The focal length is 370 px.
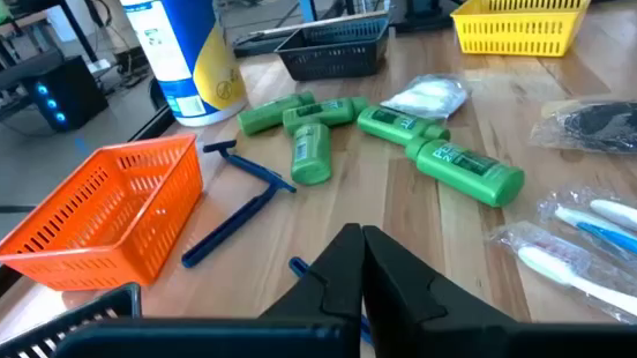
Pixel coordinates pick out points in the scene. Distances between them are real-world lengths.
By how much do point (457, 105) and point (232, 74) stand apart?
0.996 feet

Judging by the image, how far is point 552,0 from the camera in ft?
1.703

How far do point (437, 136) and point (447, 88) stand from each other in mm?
95

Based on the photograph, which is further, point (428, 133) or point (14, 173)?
point (14, 173)

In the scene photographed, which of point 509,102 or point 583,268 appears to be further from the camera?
point 509,102

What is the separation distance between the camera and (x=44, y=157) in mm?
3254

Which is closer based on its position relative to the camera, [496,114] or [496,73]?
[496,114]

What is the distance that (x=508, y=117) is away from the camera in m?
0.383

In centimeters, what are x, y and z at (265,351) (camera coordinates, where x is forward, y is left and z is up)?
(3.5, 0.5, -1.6)

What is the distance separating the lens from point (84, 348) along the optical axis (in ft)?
0.114

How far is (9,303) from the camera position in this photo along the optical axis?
31.0 cm

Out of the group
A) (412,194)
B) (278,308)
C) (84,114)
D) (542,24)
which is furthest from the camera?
(84,114)

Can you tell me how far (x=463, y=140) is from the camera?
14.46 inches

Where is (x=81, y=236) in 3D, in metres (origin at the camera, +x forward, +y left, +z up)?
(0.340, 0.215, -0.052)

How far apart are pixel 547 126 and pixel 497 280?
19.5cm

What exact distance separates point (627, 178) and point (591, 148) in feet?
0.135

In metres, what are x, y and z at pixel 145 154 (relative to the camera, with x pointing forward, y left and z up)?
(0.383, 0.175, 0.025)

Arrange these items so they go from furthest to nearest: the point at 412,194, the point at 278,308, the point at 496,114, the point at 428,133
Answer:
the point at 496,114, the point at 428,133, the point at 412,194, the point at 278,308

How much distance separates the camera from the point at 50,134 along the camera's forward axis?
3689 mm

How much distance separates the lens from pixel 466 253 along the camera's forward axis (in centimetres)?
25.5

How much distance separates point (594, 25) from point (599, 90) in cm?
22.0

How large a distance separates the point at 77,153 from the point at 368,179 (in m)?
3.535

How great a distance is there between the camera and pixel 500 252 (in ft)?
0.820
